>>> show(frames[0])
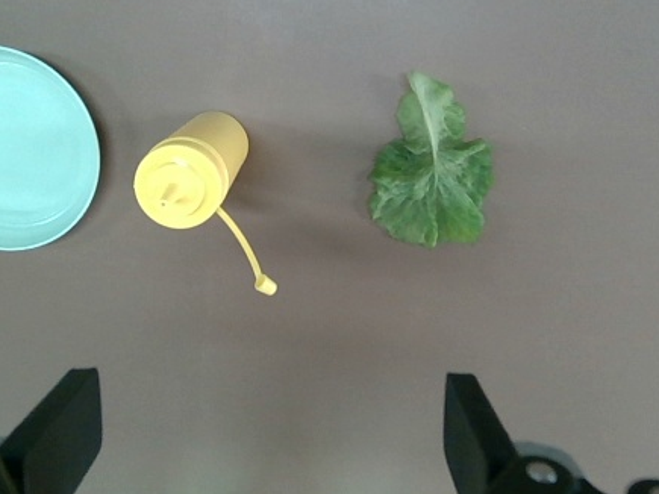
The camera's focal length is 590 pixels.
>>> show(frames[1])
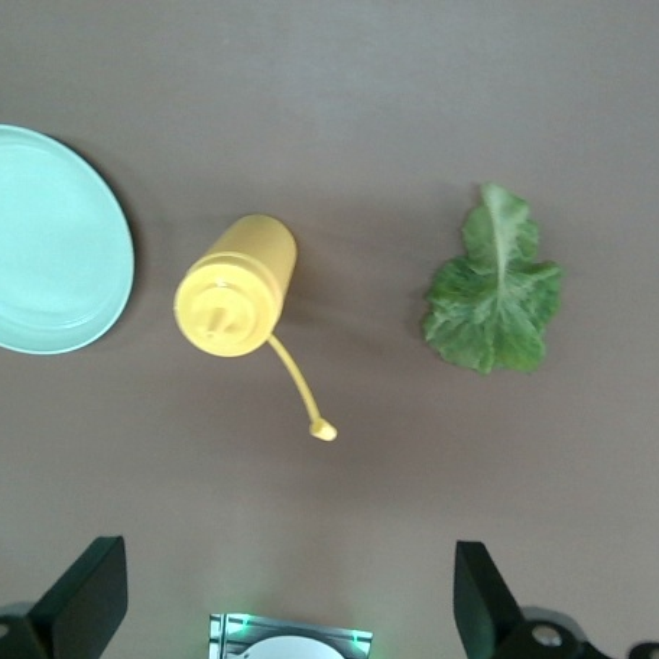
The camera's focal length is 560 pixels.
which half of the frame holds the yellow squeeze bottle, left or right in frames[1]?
Left.

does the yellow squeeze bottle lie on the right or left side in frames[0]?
Left.

